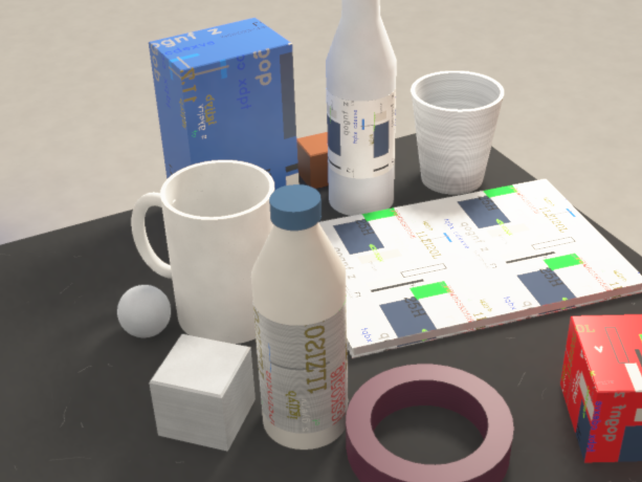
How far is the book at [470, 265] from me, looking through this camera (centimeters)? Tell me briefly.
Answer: Maybe 78 centimeters.
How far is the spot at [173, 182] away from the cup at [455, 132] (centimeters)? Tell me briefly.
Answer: Straight line: 27 centimeters.
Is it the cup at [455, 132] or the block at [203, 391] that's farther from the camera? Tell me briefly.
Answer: The cup lies farther out.
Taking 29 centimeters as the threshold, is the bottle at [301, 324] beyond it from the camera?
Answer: Yes.
